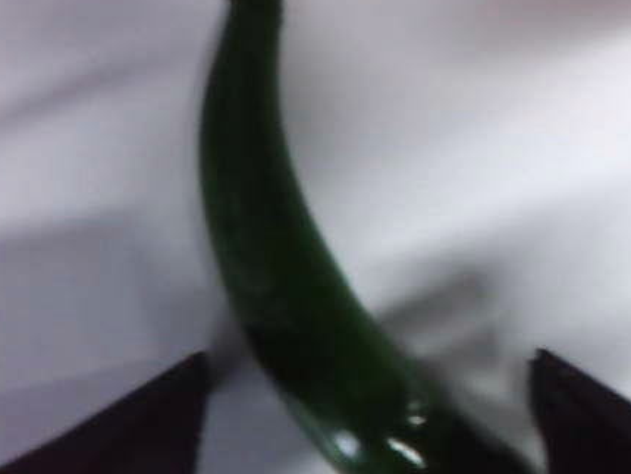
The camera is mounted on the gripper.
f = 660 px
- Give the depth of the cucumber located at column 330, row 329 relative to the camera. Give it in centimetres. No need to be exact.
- 12 cm
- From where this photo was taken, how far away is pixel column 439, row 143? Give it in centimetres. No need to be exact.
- 15 cm
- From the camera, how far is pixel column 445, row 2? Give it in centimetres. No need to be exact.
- 15 cm
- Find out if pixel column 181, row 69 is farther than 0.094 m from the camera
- yes
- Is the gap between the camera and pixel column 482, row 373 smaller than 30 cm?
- yes
